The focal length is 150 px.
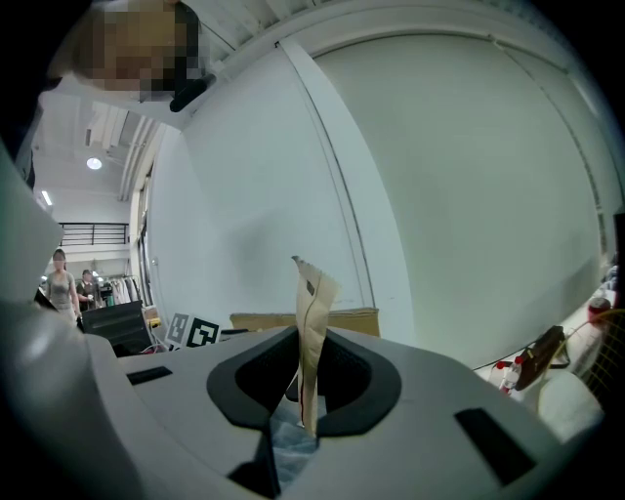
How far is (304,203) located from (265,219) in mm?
165

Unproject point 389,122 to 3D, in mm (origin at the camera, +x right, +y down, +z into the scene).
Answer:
(262, -435, 372)

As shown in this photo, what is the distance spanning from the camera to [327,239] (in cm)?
43.6

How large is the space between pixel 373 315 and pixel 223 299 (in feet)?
2.217

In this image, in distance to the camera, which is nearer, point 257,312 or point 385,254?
point 385,254

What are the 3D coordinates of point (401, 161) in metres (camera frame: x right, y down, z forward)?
(0.278, -0.276, 0.374)

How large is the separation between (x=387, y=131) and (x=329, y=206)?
1.098ft

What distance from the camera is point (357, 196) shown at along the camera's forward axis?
1.228 feet

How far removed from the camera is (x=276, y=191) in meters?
0.504

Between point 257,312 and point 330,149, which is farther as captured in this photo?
point 257,312

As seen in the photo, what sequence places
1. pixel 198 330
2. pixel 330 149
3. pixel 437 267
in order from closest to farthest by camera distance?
pixel 198 330 < pixel 437 267 < pixel 330 149

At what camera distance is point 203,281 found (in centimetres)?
72.3

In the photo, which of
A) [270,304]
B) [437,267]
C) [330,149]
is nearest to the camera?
[437,267]

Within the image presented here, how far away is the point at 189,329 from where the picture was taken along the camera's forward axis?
0.196 metres

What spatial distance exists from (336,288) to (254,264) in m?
0.530

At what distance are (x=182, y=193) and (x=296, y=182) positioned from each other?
3.259 feet

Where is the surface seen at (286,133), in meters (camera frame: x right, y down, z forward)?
(-0.098, -0.460, 0.485)

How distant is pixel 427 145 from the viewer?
0.329 meters

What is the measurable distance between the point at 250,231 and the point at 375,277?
1.556 feet

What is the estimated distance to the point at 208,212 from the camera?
2.225 ft

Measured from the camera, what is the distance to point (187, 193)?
79.6 centimetres

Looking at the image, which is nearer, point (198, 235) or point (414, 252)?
point (414, 252)

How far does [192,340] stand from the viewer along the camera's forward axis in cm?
19.1
